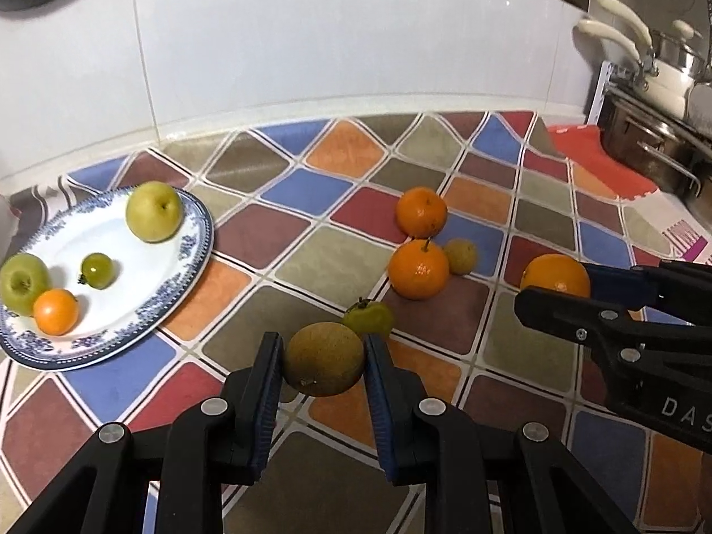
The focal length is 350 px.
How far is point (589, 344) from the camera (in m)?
0.098
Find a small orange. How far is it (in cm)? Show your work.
Location: (422, 215)
Opposite edges: (402, 195), (439, 232)
Apparent size = √((439 − 402)² + (232 − 195)²) = 52 px
True size ≈ 4.1 cm
Distance from the camera = focal length × true size / apparent size = 350 × 4.1 / 52 = 27.6 cm
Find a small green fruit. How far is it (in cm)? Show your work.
Location: (369, 317)
Opposite edges: (344, 314), (394, 322)
Apparent size = √((394 − 344)² + (322 − 314)²) = 51 px
True size ≈ 2.9 cm
Distance from the camera = focal length × true size / apparent size = 350 × 2.9 / 51 = 19.9 cm
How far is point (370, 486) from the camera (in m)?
0.141
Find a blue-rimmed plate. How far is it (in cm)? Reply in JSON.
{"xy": [158, 276], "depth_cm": 24.2}
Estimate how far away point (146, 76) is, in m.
0.293
